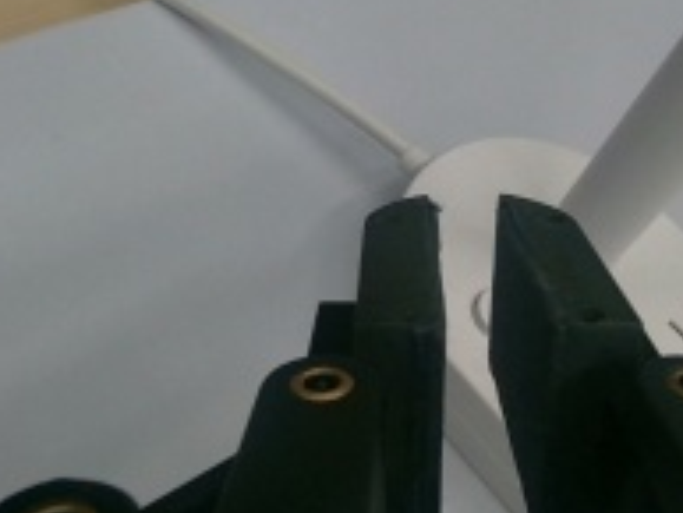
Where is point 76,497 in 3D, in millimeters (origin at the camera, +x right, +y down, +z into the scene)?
(-21, 19, 64)

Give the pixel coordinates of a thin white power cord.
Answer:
(263, 58)

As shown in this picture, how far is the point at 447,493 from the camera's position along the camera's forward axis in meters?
0.212

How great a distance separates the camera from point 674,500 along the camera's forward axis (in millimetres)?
61

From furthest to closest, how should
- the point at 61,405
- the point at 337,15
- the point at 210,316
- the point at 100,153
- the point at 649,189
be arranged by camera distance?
the point at 337,15 → the point at 100,153 → the point at 210,316 → the point at 61,405 → the point at 649,189

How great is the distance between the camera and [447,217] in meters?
0.225

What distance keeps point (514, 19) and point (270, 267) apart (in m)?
0.174

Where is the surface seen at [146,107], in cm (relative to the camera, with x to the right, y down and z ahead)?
(-6.5, -5.0, 26.2)

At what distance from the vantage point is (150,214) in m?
0.240

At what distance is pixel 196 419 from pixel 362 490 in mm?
157

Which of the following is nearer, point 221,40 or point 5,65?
point 5,65

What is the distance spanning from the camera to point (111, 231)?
0.234 m

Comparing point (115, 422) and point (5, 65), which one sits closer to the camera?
point (115, 422)

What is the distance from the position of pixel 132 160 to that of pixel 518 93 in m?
0.155

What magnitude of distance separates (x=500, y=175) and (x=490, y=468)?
0.089 m

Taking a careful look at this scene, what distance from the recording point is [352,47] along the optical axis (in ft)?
0.986

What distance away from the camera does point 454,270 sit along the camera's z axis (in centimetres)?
21.5

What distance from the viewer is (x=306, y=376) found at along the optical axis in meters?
0.074
